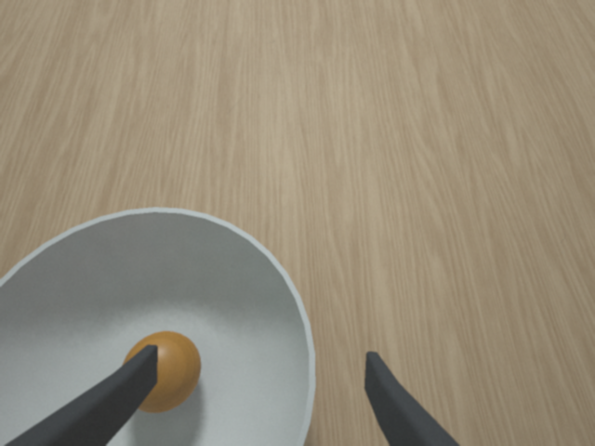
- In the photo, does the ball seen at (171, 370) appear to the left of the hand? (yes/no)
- Yes
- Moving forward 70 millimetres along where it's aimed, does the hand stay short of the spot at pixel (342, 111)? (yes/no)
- Yes
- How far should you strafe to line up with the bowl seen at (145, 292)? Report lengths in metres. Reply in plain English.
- Measured left/right from the fingertips, the bowl seen at (145, 292) sits 0.081 metres to the left.
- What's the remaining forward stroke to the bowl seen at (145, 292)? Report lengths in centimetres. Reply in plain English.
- The forward offset of the bowl seen at (145, 292) from the gripper's fingertips along the tool axis is 7.7 centimetres.
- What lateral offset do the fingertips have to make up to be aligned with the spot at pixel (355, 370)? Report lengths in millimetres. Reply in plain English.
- I need to move sideways to line up with the spot at pixel (355, 370), and the move is 52 millimetres to the right.
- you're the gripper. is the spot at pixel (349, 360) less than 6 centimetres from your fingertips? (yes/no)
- No
